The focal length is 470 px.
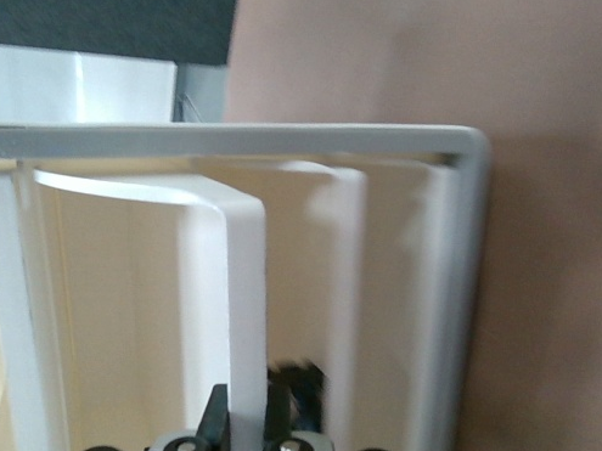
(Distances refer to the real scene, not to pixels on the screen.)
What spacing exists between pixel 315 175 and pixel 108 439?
0.215 meters

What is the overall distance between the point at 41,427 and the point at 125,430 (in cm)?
13.2

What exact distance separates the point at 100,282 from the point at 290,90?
10.85 inches

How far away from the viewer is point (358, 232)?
0.684 feet

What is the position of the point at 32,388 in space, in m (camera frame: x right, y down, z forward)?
(-0.103, 0.063, 0.172)

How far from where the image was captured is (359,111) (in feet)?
1.172

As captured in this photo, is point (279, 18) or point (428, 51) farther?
point (279, 18)

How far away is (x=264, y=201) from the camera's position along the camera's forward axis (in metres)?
0.247

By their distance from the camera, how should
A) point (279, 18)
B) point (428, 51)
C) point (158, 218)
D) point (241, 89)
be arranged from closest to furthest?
point (158, 218), point (428, 51), point (279, 18), point (241, 89)

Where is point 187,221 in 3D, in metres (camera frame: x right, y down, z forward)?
(-0.053, -0.002, 0.220)

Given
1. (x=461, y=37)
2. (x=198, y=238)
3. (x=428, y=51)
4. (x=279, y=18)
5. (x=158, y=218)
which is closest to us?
(x=198, y=238)

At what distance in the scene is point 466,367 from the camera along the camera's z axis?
0.878 ft

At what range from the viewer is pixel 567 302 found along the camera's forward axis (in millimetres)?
214

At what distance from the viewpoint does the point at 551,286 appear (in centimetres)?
22.1

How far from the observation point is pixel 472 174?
24.5 centimetres

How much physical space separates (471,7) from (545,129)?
84mm

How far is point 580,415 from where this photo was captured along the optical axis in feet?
0.683

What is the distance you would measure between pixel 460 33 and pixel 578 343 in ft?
0.564

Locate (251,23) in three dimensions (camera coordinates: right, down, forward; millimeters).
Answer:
(-58, -232, 552)

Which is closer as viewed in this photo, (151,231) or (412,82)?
(151,231)

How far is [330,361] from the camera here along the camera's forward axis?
22.4 centimetres

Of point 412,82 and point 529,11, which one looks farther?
point 412,82

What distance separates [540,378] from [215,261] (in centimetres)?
16.4
